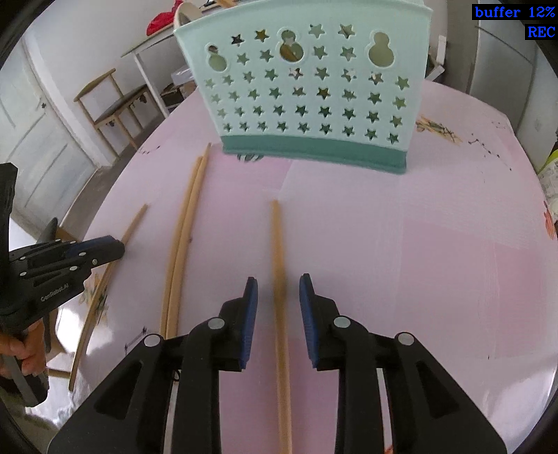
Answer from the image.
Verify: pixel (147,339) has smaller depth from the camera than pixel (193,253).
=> Yes.
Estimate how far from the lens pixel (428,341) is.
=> Around 0.094 m.
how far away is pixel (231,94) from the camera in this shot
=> Around 0.151 m.
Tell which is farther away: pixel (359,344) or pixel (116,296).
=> Pixel (116,296).
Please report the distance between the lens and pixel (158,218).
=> Around 0.184 m.
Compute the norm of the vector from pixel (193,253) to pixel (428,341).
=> Around 0.176 m.
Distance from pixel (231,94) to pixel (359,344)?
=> Around 0.189 m.
